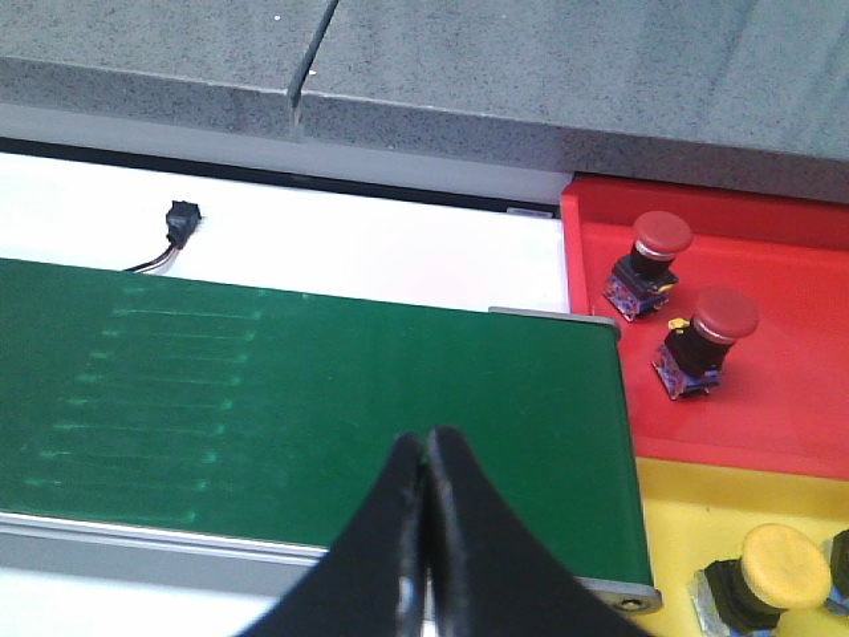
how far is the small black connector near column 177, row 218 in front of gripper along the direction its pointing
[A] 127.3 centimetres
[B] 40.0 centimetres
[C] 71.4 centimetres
B
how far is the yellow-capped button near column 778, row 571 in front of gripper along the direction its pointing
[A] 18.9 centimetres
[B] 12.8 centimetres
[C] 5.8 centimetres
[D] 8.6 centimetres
B
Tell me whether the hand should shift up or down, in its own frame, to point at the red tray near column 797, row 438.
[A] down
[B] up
A
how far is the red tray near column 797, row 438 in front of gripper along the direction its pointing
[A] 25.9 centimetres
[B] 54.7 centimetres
A
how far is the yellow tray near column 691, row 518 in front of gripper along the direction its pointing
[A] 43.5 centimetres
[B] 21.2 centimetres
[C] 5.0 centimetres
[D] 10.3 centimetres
B
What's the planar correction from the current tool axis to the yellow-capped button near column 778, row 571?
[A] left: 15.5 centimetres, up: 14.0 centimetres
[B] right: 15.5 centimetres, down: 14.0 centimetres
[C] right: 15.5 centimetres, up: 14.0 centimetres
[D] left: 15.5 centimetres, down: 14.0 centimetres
B
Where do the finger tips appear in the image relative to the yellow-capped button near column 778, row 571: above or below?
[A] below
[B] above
B
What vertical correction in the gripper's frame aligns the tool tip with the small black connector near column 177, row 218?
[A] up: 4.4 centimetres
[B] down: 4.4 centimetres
B
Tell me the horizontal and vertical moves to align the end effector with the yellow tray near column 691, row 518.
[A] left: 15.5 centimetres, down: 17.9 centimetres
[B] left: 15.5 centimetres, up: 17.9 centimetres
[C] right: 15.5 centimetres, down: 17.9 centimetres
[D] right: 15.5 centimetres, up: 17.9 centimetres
C
